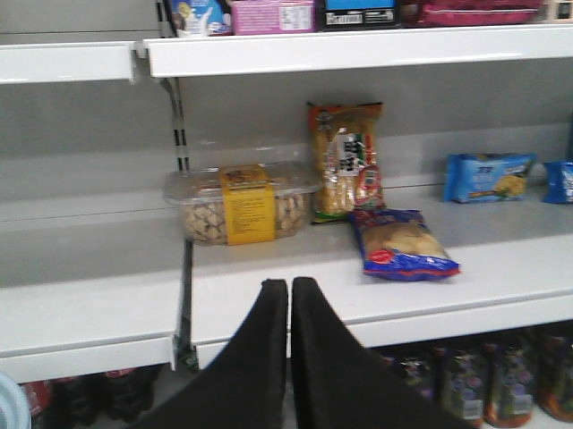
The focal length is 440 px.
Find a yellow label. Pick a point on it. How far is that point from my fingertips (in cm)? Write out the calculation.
Where the fingertips would meet: at (286, 309), depth ≈ 12.0 cm
Yellow label: at (245, 183), depth ≈ 66.1 cm
Ahead = object depth - fingertip depth = 66.1 - 12.0 = 54.1 cm
Right of the fingertips ≈ -6.1 cm
Down from the fingertips ≈ -5.4 cm
Distance = √(ahead² + right² + down²) = √(54.1² + (-6.1)² + (-5.4)²) = 54.7 cm
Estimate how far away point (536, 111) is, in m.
0.864
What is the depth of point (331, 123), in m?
0.741
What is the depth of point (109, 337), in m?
0.475
